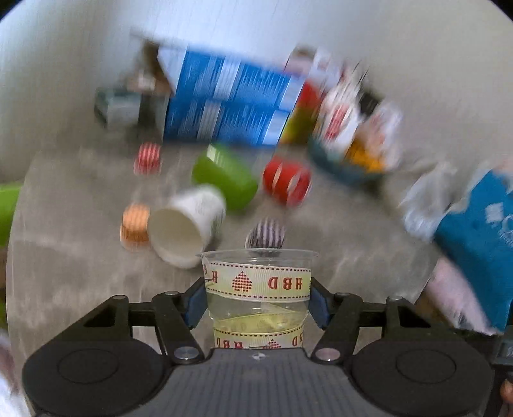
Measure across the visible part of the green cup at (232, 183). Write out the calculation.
Real size ≈ 9.8 cm
Edges: (199, 156), (252, 199)
Size in the image = √((252 − 199)² + (199 − 156)²) = 68 px
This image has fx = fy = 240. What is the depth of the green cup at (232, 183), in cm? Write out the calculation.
Distance from the camera = focal length × real size ÷ size in the image = 240 × 9.8 ÷ 68 = 34.6 cm
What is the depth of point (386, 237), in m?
0.463
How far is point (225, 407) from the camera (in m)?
0.040
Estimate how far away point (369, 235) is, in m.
0.442
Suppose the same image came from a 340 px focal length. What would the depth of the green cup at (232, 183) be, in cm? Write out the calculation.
Distance from the camera = focal length × real size ÷ size in the image = 340 × 9.8 ÷ 68 = 49.0 cm
